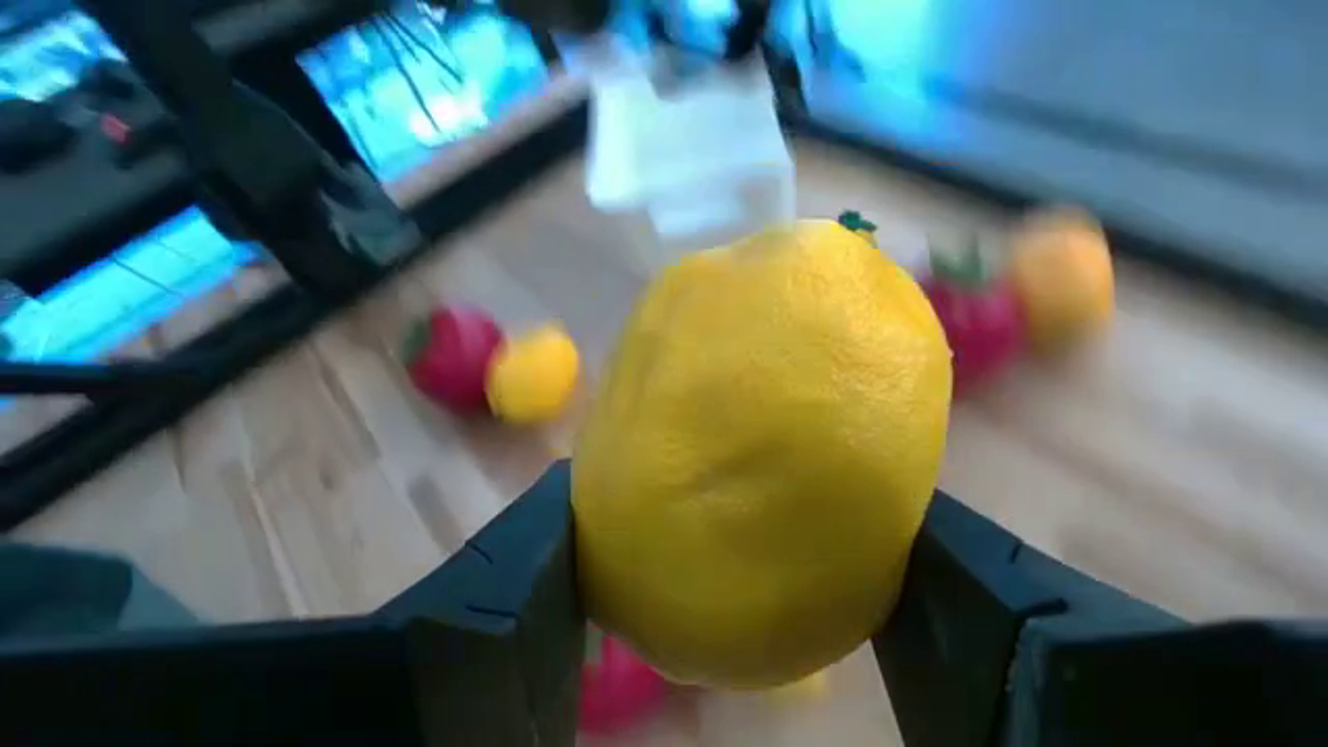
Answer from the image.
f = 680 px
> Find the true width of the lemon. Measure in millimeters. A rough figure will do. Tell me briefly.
That'd be about 42mm.
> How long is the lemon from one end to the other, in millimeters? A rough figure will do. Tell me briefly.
Probably 59mm.
